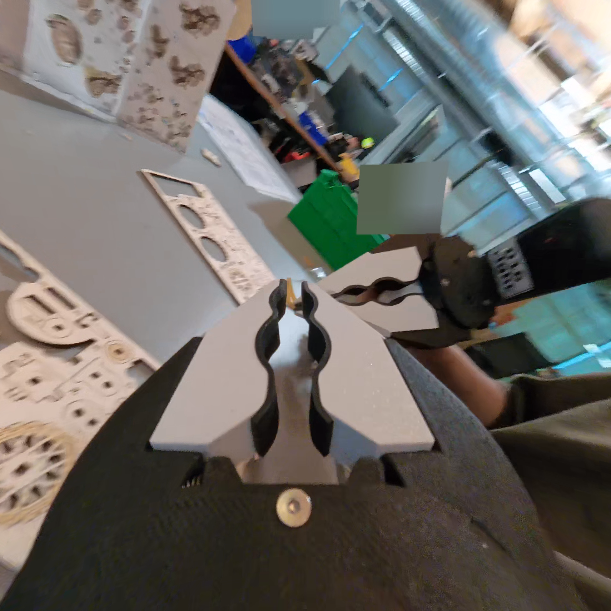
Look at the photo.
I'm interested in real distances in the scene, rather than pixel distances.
d(the point at 114,183, the point at 314,164): 130 in
the point at 218,252 to the point at 317,334 straight line: 9 in
camera-to-point at 114,183 distance: 9 in
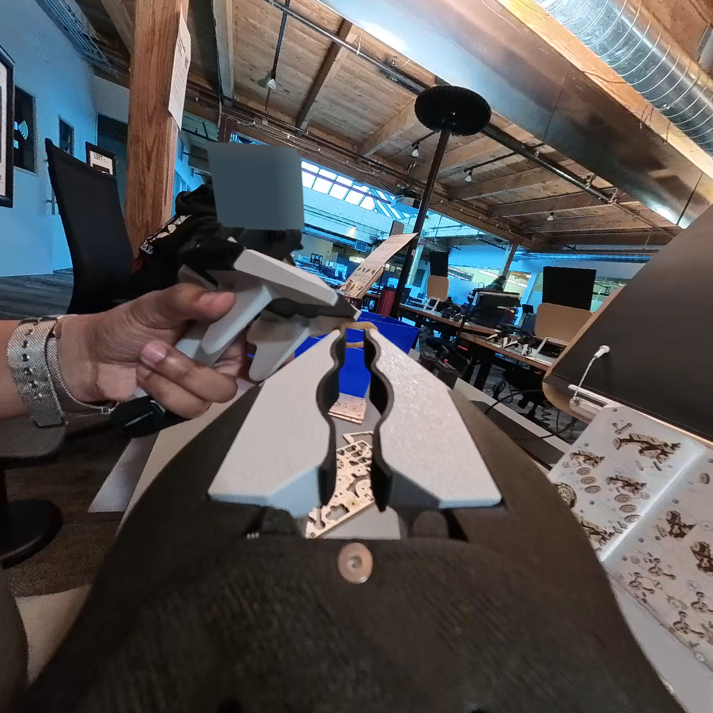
d(the point at 546,157, the point at 350,329): 225 in
the point at 544,294 to the point at 242,24 straight line: 184 in
camera-to-point at 413,234 distance: 54 in
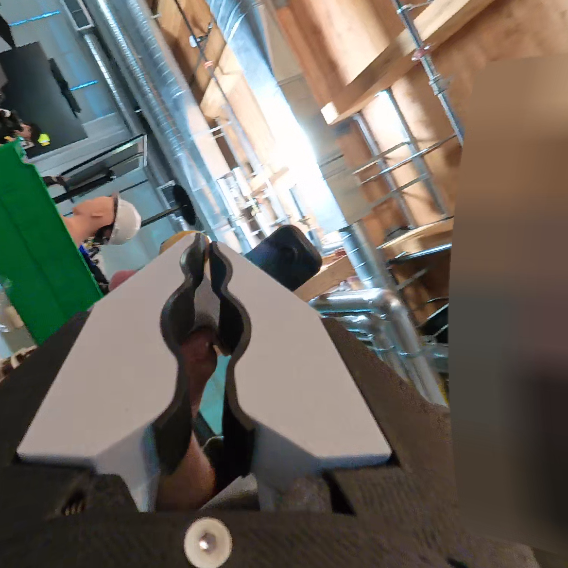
d(the point at 35,320, the point at 227,457): 12 in
the point at 382,396 to the point at 310,15 straight line: 159 in
camera-to-point at 310,15 distance: 134 in
